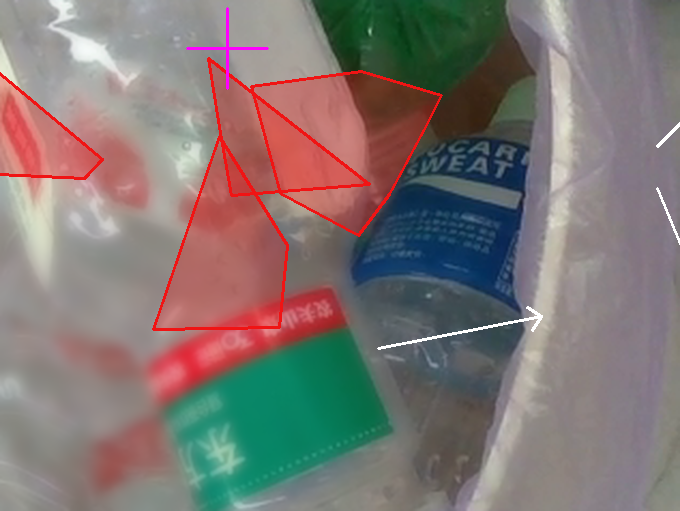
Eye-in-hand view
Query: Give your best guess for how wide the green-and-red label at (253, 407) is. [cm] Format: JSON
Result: {"answer_cm": 3.3}
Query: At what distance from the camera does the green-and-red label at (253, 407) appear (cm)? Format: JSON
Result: {"answer_cm": 13.5}
